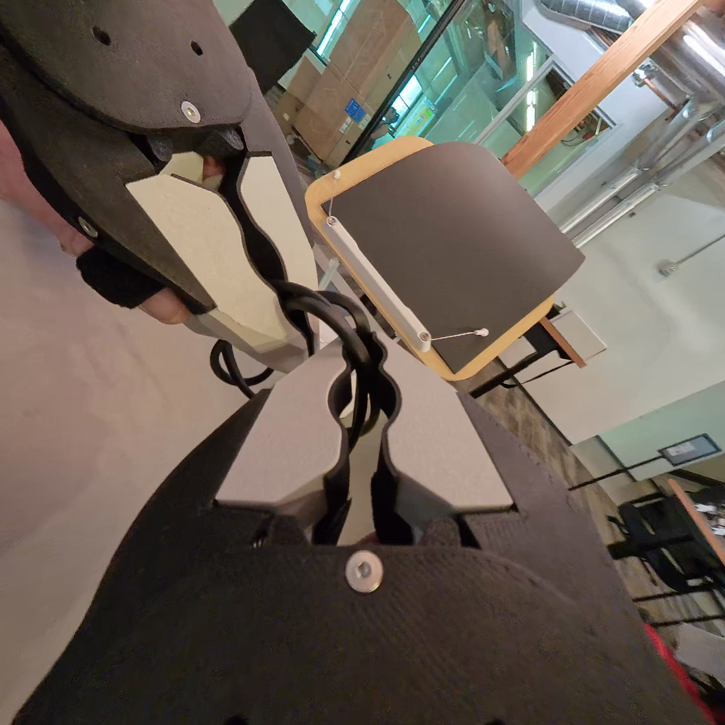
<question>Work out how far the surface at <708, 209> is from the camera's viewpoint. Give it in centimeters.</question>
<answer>roughly 318.8 centimeters</answer>
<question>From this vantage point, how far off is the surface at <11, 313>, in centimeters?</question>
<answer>roughly 25.5 centimeters</answer>
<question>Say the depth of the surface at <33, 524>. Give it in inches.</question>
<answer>roughly 7.8 inches</answer>
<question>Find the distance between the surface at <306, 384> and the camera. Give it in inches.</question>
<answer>roughly 3.8 inches</answer>
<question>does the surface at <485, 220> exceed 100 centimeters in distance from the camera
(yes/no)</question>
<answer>no</answer>
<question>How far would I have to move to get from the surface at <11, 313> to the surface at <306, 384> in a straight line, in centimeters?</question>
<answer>roughly 32.2 centimeters</answer>
